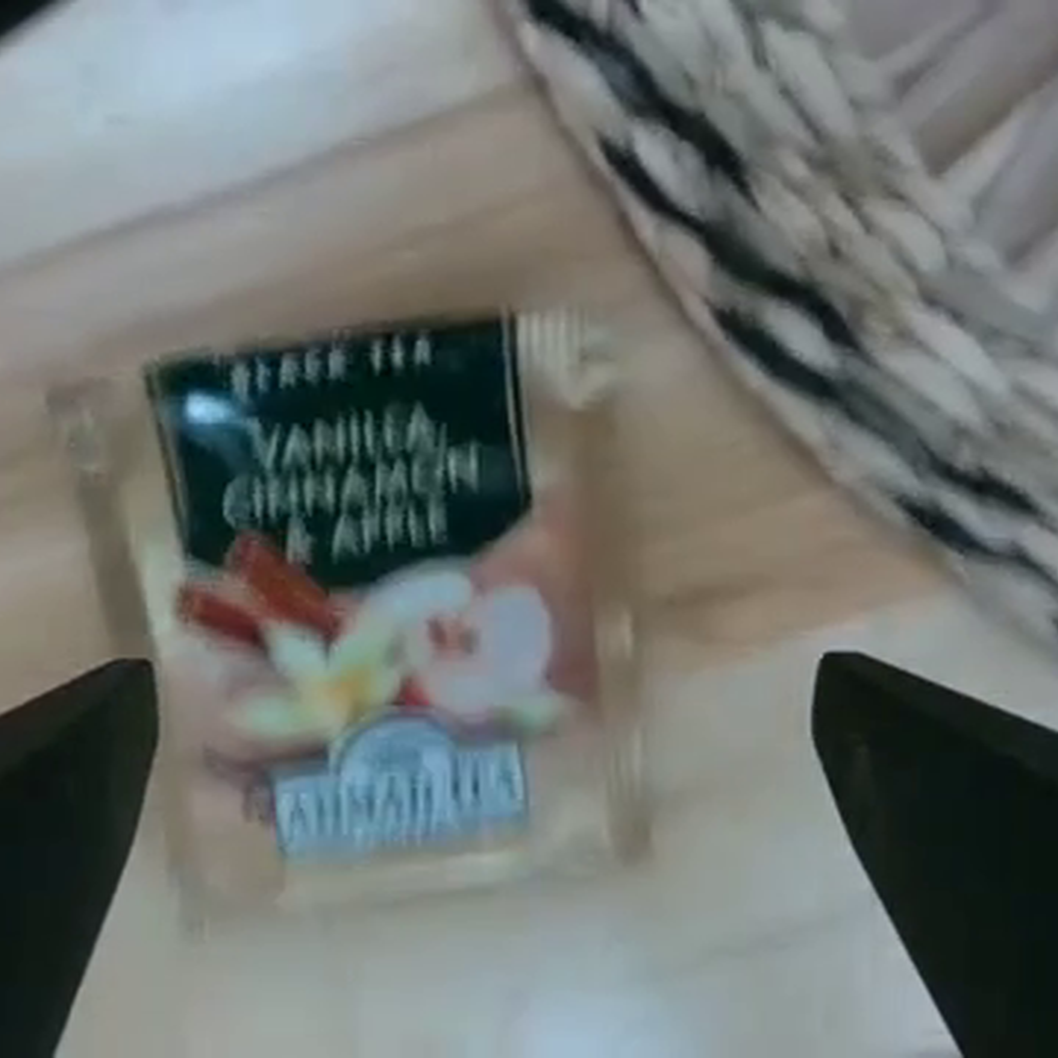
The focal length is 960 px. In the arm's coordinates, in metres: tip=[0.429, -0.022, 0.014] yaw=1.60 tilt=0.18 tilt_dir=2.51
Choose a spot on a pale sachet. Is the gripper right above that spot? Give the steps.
Pale sachet: pixel (377, 601)
Going straight down, the gripper lands at: (467, 652)
Offset right in the picture ≈ -0.012 m
Offset up in the picture ≈ 0.007 m
Picture right, in the arm's axes = (cos(yaw), sin(yaw)) = (cos(1.60), sin(1.60)) = (-0.029, 1.000)
Picture up, in the arm's axes = (-sin(yaw), cos(yaw)) = (-1.000, -0.029)
Move = offset right × picture right + offset up × picture up = -0.012 × (-0.029, 1.000) + 0.007 × (-1.000, -0.029) = (-0.007, -0.012) m
Goal = tip + move = (0.429, -0.022) + (-0.007, -0.012) = (0.422, -0.034) m
Length of the move = √((-0.007)² + (-0.012)²) = 0.014 m
Lined up (within 0.02 m)? 0.014 < 0.02, so yes
